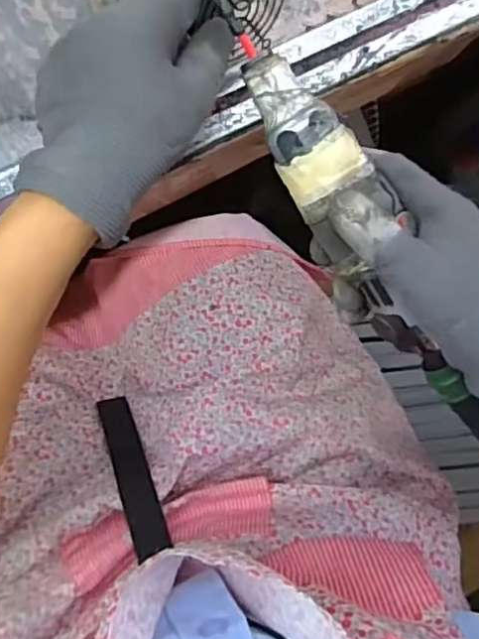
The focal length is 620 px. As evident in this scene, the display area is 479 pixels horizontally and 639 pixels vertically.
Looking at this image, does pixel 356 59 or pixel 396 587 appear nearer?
pixel 396 587

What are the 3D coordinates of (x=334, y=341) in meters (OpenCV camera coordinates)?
(0.086, 0.016, 0.553)

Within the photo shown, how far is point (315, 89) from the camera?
38.5 cm

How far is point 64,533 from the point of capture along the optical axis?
457 millimetres

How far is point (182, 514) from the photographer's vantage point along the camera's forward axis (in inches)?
18.19

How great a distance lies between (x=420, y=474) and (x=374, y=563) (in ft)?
0.60

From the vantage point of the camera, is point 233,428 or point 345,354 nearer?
point 233,428

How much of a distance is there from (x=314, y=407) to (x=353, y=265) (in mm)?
190

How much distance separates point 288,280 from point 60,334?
0.21m

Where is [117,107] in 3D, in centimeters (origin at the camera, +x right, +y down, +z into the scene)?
(-5.3, -9.4, 26.6)

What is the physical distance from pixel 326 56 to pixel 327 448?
0.926 feet

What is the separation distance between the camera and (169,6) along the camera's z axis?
273 mm

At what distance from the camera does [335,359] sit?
52.3 centimetres

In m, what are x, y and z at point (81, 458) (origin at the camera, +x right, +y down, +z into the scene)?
(-0.119, 0.102, 0.509)

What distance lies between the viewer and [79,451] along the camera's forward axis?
0.51 meters

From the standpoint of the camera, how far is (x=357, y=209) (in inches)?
10.98

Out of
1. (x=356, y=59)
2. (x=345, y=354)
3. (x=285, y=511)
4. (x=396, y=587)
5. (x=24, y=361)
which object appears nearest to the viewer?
(x=24, y=361)

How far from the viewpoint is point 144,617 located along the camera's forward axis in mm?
274

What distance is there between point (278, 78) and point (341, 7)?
0.15 meters

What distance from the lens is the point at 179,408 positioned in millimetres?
471

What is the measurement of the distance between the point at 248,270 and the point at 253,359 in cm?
7.1

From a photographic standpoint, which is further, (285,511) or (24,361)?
(285,511)

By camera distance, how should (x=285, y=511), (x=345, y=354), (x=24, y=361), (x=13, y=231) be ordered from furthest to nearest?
(x=345, y=354)
(x=285, y=511)
(x=24, y=361)
(x=13, y=231)
